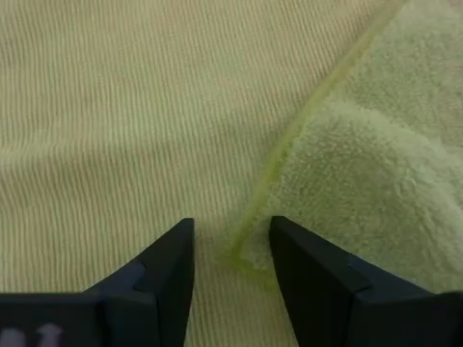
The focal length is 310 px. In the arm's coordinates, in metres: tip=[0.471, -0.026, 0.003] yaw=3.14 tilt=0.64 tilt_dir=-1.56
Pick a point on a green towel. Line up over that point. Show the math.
Green towel: at (387, 174)
Going straight down, the gripper lands at: (230, 232)
Gap right in the image ≈ 0.053 m
Gap up in the image ≈ 0.018 m
Image right, in the arm's axes = (cos(yaw), sin(yaw)) = (cos(3.14), sin(3.14)) = (-1.000, 0.002)
Image up, in the arm's axes = (-sin(yaw), cos(yaw)) = (-0.002, -1.000)
Move = gap right × image right + gap up × image up = 0.053 × (-1.000, 0.002) + 0.018 × (-0.002, -1.000) = (-0.053, -0.018) m
New position = tip + move = (0.471, -0.026) + (-0.053, -0.018) = (0.418, -0.044) m
Distance to move = √((-0.053)² + (-0.018)²) = 0.056 m
Lined up before the move (within 0.02 m)? 0.056 ≥ 0.02, so no
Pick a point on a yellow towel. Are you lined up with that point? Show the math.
Yellow towel: at (121, 105)
Going straight down, the gripper lands at: (230, 232)
Gap right in the image ≈ -0.043 m
Gap up in the image ≈ 0.050 m
Image right, in the arm's axes = (cos(yaw), sin(yaw)) = (cos(3.14), sin(3.14)) = (-1.000, 0.002)
Image up, in the arm's axes = (-sin(yaw), cos(yaw)) = (-0.002, -1.000)
Move = gap right × image right + gap up × image up = -0.043 × (-1.000, 0.002) + 0.050 × (-0.002, -1.000) = (0.043, -0.050) m
New position = tip + move = (0.471, -0.026) + (0.043, -0.050) = (0.514, -0.076) m
Distance to move = √(0.043² + (-0.050)²) = 0.066 m
Lined up (within 0.02 m)? 0.066 ≥ 0.02, so no
